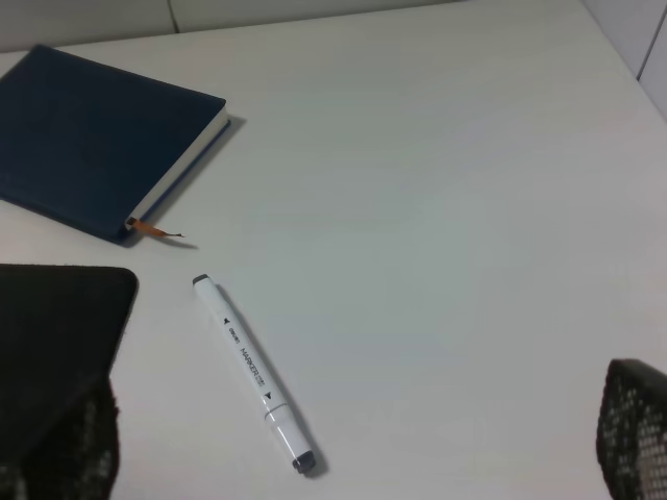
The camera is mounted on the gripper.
From this vantage point, how far off is the pen seen at (251, 369)?
[A] 1.822 meters [B] 0.650 meters [C] 1.088 meters [D] 0.388 meters
-> D
Please give distance of the red ribbon seen at (157, 230) from the spot at pixel (386, 315).
[A] 0.179 meters [B] 0.080 meters [C] 0.268 meters [D] 0.119 meters
-> A
Let me know the depth of the spot at pixel (622, 247).
[A] 0.303 meters [B] 0.456 meters [C] 0.201 meters
-> B
checking depth order, the spot at pixel (171, 214) or the spot at pixel (386, 315) nearer the camera?
[A] the spot at pixel (386, 315) [B] the spot at pixel (171, 214)
-> A
What distance separates the red ribbon seen at (157, 230) from the camera?
[A] 1.855 meters [B] 1.171 meters [C] 0.739 meters [D] 0.467 meters
-> D
